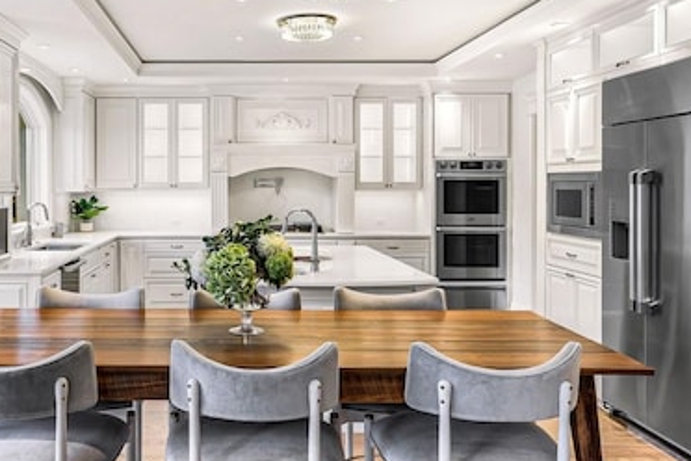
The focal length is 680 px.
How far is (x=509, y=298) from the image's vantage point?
23.9ft

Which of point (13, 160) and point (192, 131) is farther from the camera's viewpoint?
point (192, 131)

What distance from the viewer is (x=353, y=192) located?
722 centimetres

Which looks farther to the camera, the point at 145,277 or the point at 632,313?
the point at 145,277

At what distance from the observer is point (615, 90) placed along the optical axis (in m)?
4.09

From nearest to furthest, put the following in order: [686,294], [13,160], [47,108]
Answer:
[686,294]
[13,160]
[47,108]

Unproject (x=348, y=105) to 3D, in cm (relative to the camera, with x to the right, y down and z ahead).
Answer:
(2, -131, 713)

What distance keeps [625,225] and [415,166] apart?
3495 millimetres

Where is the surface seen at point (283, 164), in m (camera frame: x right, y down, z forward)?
(-0.66, -0.69, 7.07)

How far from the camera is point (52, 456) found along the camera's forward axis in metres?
2.00

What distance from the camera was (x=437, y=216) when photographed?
715cm

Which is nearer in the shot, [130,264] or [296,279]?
[296,279]

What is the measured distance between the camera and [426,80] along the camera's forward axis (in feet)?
23.1

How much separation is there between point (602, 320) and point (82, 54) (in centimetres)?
415

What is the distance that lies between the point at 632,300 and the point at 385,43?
9.93ft

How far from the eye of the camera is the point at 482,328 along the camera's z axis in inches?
104

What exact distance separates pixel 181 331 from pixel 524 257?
17.7 ft

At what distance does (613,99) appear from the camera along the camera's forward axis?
4.11m

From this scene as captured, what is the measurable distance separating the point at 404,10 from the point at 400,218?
331 centimetres

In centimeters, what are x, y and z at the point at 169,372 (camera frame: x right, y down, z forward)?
(-51, 41, 195)

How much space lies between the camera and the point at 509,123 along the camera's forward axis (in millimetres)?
7257

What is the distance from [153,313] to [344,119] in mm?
4689

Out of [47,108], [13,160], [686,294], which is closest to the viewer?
[686,294]
